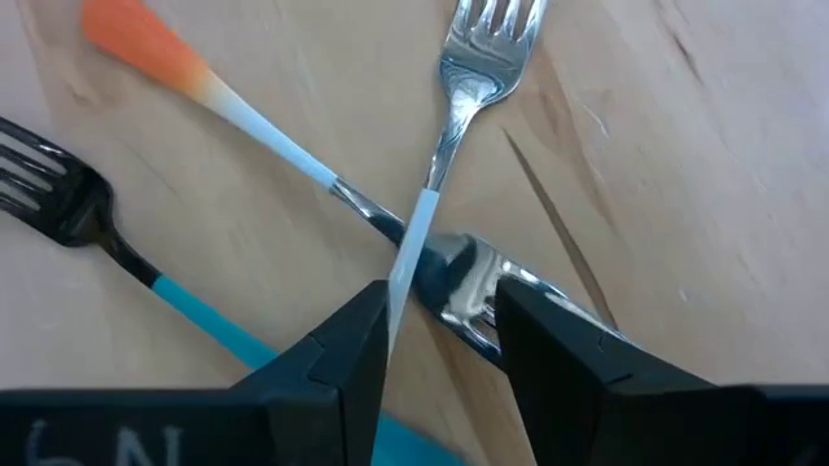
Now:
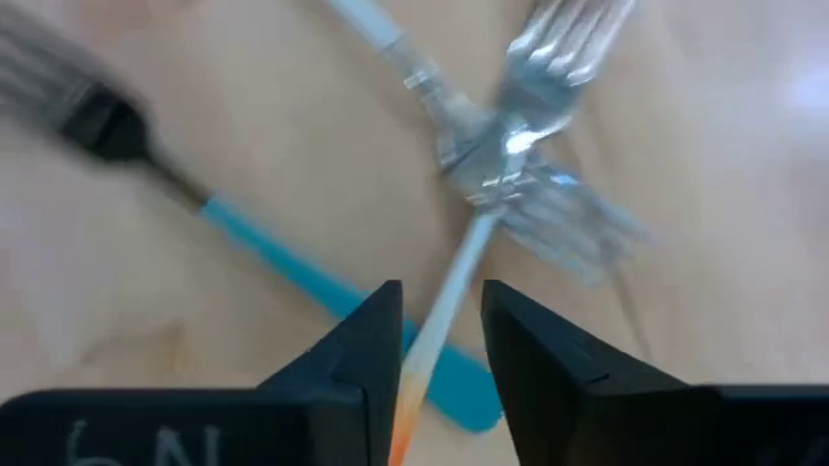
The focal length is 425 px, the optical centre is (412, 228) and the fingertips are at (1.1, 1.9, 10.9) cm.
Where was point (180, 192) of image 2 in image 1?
[135, 269]
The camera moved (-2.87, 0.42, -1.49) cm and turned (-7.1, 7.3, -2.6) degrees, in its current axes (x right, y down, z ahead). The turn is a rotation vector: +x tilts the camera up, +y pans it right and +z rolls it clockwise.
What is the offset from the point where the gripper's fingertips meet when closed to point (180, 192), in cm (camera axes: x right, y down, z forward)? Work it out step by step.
Same point in image 1: (135, 269)
Lens distortion: small
With the camera's turn undone = (135, 269) rotated by (7.1, -7.3, 2.6) degrees = (51, 202)
Disparity in x = 51 − 180 = -129 px
Pixels from centre = 51 − 412 = -361 px
Depth = (focal length × move right − pixels from centre × move ahead) / disparity = (425 × (-2.87) − (-361) × (-1.49)) / (-129) = (-1219.75 − 537.89) / (-129) = -1757.64 / (-129) = 13.6 cm
Right of the camera = (x − centre x) × depth / focal length = (180 − 412) × 13.6 / 425 = -7.4 cm
Down from the camera = (y − centre y) × depth / focal length = (192 − 228) × 13.6 / 425 = -1.2 cm
Offset = (right, down, depth) − fingertips = (-7.4, -1.2, 13.6) − (1.1, 1.9, 10.9) = (-8.5, -3.1, 2.7) cm
Between the fingers? no
